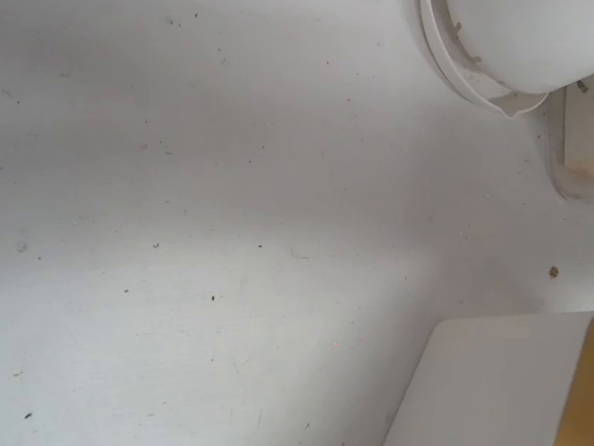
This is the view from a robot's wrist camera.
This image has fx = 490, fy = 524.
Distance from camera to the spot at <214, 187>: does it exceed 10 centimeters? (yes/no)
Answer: yes
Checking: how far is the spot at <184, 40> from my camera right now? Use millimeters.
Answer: 233 millimeters
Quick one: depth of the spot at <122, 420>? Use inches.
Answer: 7.8 inches
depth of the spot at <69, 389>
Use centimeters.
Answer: 19.3 centimeters
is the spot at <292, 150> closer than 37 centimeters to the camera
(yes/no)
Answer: yes
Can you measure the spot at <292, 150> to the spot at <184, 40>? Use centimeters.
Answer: 6.9 centimeters
